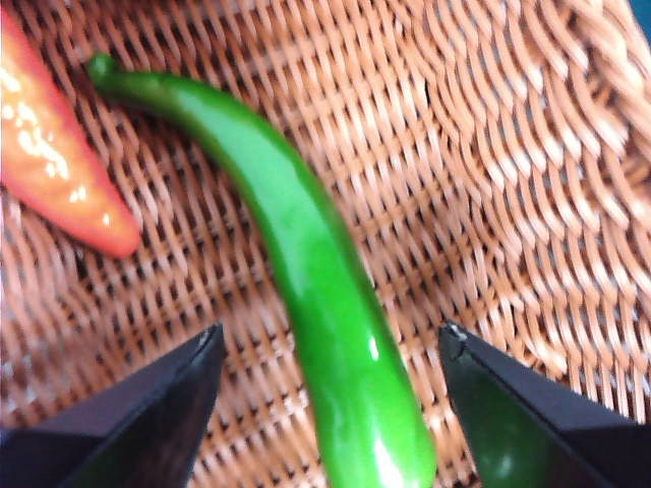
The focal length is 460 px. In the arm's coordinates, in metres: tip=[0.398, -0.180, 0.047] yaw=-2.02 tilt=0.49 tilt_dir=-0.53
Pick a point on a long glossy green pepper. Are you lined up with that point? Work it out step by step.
Long glossy green pepper: pixel (306, 244)
Spot straight below the gripper: (332, 337)
Error right in the picture ~ -0.007 m
Error up in the picture ~ 0.024 m
Picture right, in the arm's axes = (cos(yaw), sin(yaw)) = (cos(-2.02), sin(-2.02)) = (-0.434, -0.901)
Picture up, in the arm's axes = (-sin(yaw), cos(yaw)) = (0.901, -0.434)
Move = error right * picture right + error up * picture up = -0.007 * (-0.434, -0.901) + 0.024 * (0.901, -0.434) = (0.025, -0.004) m
Goal = tip + move = (0.398, -0.180) + (0.025, -0.004) = (0.423, -0.184) m
Distance to move = sqrt(0.025**2 + (-0.004)**2) = 0.025 m
Lined up (within 0.02 m)? 0.025 >= 0.02, so no
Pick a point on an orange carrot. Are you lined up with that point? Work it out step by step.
Orange carrot: pixel (52, 173)
Spot straight below the gripper: (332, 337)
Error right in the picture ~ -0.078 m
Error up in the picture ~ 0.046 m
Picture right, in the arm's axes = (cos(yaw), sin(yaw)) = (cos(-2.02), sin(-2.02)) = (-0.434, -0.901)
Picture up, in the arm's axes = (-sin(yaw), cos(yaw)) = (0.901, -0.434)
Move = error right * picture right + error up * picture up = -0.078 * (-0.434, -0.901) + 0.046 * (0.901, -0.434) = (0.075, 0.050) m
Goal = tip + move = (0.398, -0.180) + (0.075, 0.050) = (0.473, -0.130) m
Distance to move = sqrt(0.075**2 + 0.050**2) = 0.090 m
Lined up (within 0.02 m)? 0.090 >= 0.02, so no
